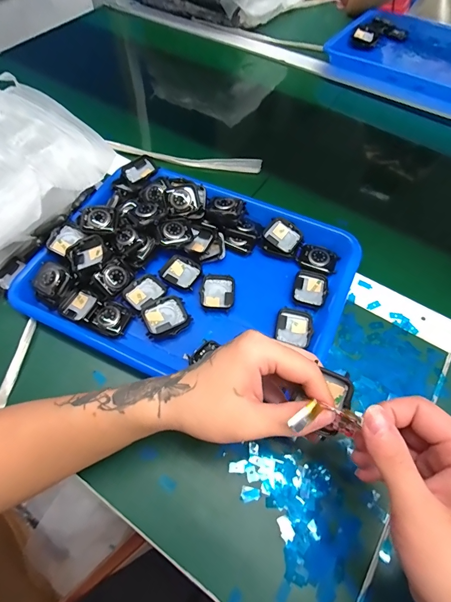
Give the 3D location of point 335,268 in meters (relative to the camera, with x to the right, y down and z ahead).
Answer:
(0.129, -0.039, 0.394)

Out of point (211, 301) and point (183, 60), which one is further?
point (183, 60)

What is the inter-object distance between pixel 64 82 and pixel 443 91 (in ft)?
2.749

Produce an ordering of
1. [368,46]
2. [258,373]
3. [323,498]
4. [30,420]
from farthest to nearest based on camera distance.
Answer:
[368,46] > [323,498] > [30,420] > [258,373]

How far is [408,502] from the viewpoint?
0.177 meters

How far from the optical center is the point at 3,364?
0.342 meters

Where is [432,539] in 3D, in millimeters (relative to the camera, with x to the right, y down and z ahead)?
(103, 119, 167)

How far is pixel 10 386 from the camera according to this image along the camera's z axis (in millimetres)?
330

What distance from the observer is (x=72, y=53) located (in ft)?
2.649

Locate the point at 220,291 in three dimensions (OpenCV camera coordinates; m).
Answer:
(-0.006, -0.010, 0.384)

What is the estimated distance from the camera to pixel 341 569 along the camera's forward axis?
266 mm

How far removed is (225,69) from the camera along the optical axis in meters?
0.756

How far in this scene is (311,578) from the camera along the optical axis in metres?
0.263

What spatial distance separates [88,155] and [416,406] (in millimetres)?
422

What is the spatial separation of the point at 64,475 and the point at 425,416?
27.2cm

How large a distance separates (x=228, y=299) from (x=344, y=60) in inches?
20.60

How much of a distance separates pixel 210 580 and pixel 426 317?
328 millimetres

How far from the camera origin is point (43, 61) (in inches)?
31.22

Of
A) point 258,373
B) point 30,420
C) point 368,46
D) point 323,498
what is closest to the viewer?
point 258,373

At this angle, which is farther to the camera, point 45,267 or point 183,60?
point 183,60

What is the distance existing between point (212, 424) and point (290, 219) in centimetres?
27.2

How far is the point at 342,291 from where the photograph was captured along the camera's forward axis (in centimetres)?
36.0

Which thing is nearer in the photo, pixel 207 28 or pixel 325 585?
pixel 325 585
